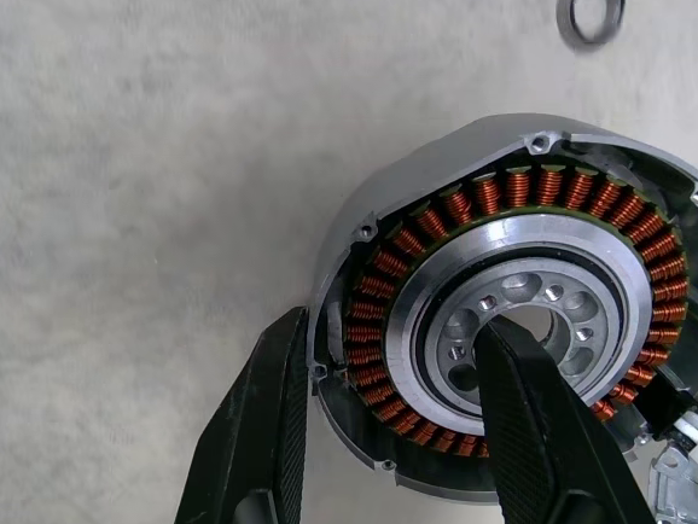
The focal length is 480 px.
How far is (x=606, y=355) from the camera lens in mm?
103

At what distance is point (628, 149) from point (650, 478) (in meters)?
0.08

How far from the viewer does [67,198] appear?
0.10 meters

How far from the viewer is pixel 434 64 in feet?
0.40

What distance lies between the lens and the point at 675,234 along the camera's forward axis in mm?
94

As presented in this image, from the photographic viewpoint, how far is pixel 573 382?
106 mm

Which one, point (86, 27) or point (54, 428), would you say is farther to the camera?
point (54, 428)

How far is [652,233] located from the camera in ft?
0.30

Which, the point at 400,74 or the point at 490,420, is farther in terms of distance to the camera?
the point at 400,74

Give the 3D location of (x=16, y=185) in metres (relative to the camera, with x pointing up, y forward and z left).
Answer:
(0.016, 0.097, 0.070)

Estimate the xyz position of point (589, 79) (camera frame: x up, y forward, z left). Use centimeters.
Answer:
(5.4, 14.0, -7.1)

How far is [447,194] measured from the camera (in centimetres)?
8.6

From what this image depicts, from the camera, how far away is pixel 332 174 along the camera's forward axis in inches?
4.70

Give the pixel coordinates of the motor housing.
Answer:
(512, 314)

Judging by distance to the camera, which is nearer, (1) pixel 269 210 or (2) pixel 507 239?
(2) pixel 507 239

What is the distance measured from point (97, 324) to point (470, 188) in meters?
0.09

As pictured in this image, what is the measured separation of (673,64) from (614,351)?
103mm

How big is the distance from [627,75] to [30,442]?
0.19 meters
